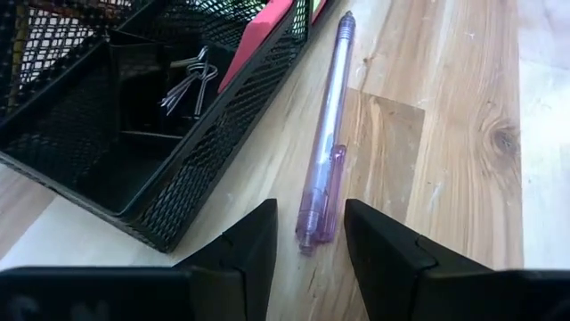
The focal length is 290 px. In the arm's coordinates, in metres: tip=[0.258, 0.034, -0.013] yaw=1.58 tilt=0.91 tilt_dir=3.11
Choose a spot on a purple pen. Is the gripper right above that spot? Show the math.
Purple pen: pixel (325, 142)
Spot straight below the gripper: (313, 213)
Gap right in the picture ~ 0.005 m
Gap up in the picture ~ 0.028 m
Picture right, in the arm's axes = (cos(yaw), sin(yaw)) = (cos(1.58), sin(1.58)) = (-0.009, 1.000)
Picture up, in the arm's axes = (-sin(yaw), cos(yaw)) = (-1.000, -0.009)
Move = gap right * picture right + gap up * picture up = 0.005 * (-0.009, 1.000) + 0.028 * (-1.000, -0.009) = (-0.028, 0.005) m
Target = tip + move = (0.258, 0.034) + (-0.028, 0.005) = (0.230, 0.039) m
Distance to move = sqrt((-0.028)**2 + 0.005**2) = 0.028 m
Lined up (within 0.02 m)? 0.028 >= 0.02, so no
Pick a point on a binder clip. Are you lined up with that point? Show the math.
Binder clip: pixel (190, 76)
Spot straight below the gripper: (313, 213)
Gap right in the picture ~ -0.053 m
Gap up in the picture ~ 0.055 m
Picture right, in the arm's axes = (cos(yaw), sin(yaw)) = (cos(1.58), sin(1.58)) = (-0.009, 1.000)
Picture up, in the arm's axes = (-sin(yaw), cos(yaw)) = (-1.000, -0.009)
Move = gap right * picture right + gap up * picture up = -0.053 * (-0.009, 1.000) + 0.055 * (-1.000, -0.009) = (-0.055, -0.053) m
Target = tip + move = (0.258, 0.034) + (-0.055, -0.053) = (0.203, -0.019) m
Distance to move = sqrt((-0.055)**2 + (-0.053)**2) = 0.076 m
Lined up (within 0.02 m)? 0.076 >= 0.02, so no
